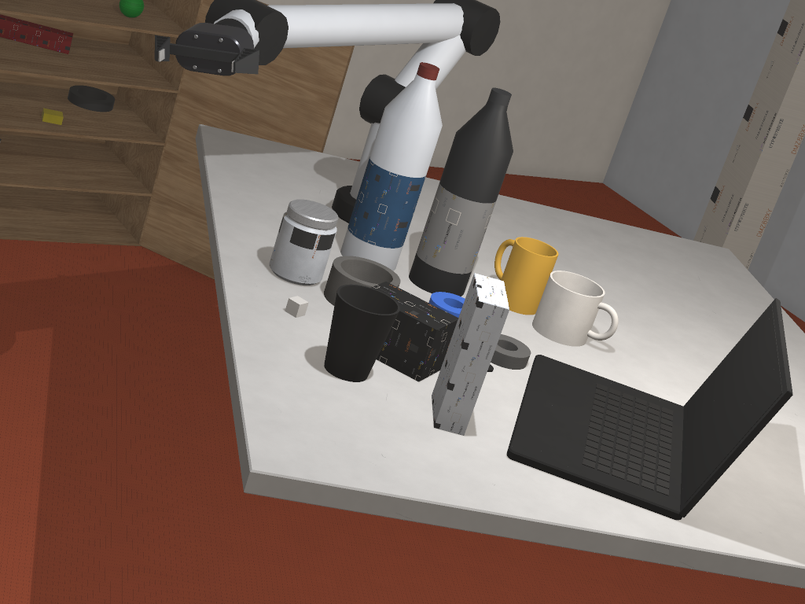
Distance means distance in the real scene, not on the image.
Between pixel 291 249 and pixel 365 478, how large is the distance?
1.679 feet

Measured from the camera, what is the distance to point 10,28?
11.689 ft

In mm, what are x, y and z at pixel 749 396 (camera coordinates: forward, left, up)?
(1876, -425, -116)

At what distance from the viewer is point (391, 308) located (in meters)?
1.92

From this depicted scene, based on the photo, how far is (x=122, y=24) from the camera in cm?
347.1

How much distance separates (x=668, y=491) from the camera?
187.3 cm

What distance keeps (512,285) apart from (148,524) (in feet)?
2.71

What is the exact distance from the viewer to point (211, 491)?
9.278 feet

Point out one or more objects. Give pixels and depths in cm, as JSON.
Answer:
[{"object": "mug", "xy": [571, 310], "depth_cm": 222.1}, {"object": "box", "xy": [469, 354], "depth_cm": 182.8}]

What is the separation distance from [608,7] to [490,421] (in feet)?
11.43

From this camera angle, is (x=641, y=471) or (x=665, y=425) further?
(x=665, y=425)

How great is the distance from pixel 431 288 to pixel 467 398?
439 mm

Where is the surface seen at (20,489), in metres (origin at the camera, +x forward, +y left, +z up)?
(2.644, 0.659, -0.324)

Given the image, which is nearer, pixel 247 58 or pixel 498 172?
pixel 247 58

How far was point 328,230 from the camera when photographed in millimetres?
2126

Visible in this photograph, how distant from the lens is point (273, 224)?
7.645ft

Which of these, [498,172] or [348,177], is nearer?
[498,172]

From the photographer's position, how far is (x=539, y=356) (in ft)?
7.02
